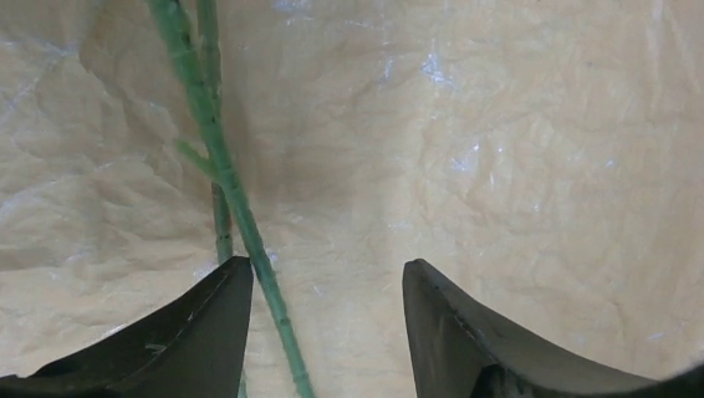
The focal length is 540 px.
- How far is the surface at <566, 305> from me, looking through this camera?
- 21.6 cm
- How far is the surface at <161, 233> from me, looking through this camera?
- 15.3 cm
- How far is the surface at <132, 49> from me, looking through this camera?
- 13.0 cm
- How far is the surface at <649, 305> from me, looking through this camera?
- 23.1 cm
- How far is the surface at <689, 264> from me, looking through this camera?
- 22.7 cm
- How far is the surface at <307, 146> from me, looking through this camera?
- 15.5 cm
